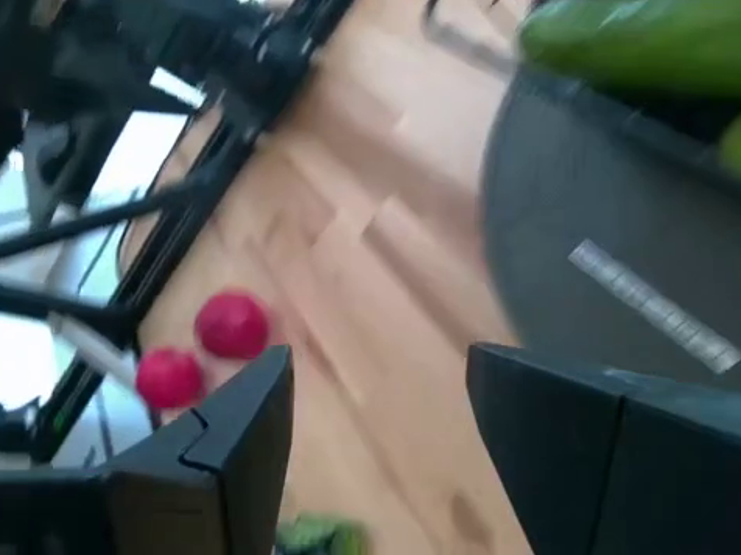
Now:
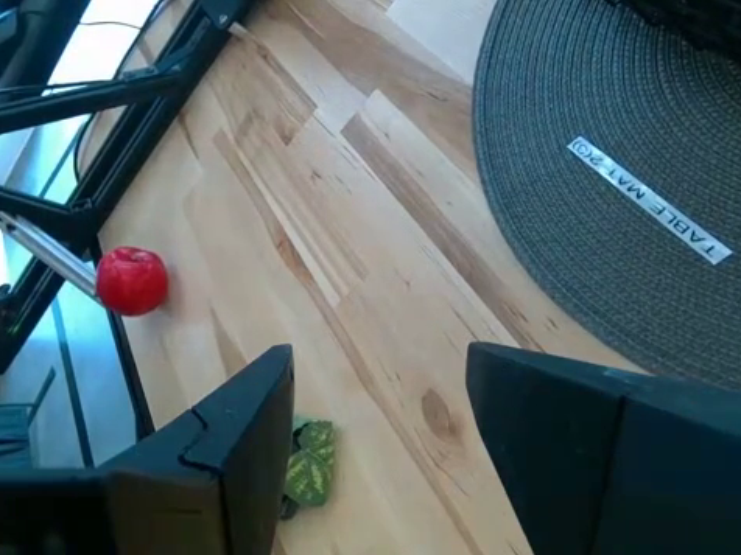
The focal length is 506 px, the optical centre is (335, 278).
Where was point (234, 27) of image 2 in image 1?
[258, 141]
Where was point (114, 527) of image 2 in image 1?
on the gripper
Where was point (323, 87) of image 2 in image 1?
[342, 193]
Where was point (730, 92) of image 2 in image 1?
[719, 202]
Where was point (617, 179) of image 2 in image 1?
[617, 288]
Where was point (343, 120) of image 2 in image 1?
[362, 224]
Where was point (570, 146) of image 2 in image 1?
[570, 257]
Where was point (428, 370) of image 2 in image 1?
[454, 474]
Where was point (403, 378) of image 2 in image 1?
[431, 480]
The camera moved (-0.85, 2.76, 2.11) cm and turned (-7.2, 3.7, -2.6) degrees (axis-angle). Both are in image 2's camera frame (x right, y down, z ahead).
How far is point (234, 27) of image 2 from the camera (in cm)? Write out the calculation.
In image 1: (258, 141)
Lens distortion: small
Without the rotation = (258, 141) rotated by (7.2, -3.7, 2.6) degrees = (228, 63)
Disparity in y = 63 − 27 = 36 px
Pixels from centre = 63 − 278 = -215 px
Depth = (focal length × move down − pixels from centre × move ahead) / disparity = (506 × 2.76 − (-215) × 2.11) / 36 = (1396.56 − (-453.65)) / 36 = 1850.21 / 36 = 51.4 cm
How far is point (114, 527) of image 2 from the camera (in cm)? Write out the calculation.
In image 1: it moves with the camera, so can't triangulate
Estimated depth ≈ 3.5 cm
